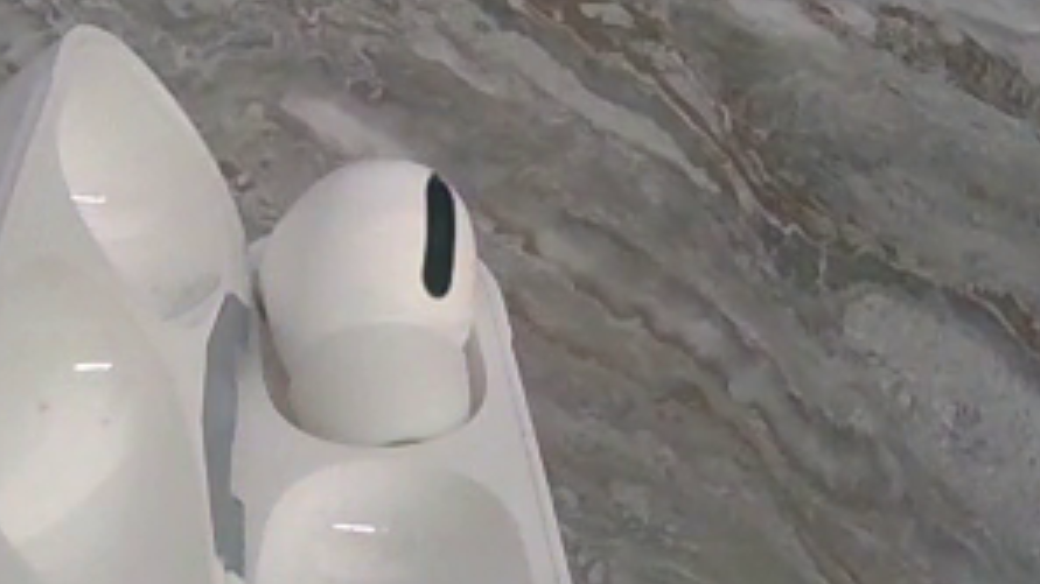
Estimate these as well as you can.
Does a rightward nudge carry the lid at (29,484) toward the centre or away from the centre of the image?
Answer: toward the centre
If the lid slid steadily rightward across the picture while the white earbud at (369,260) stayed put, would their side-to-side gap shrink at first?
Answer: yes
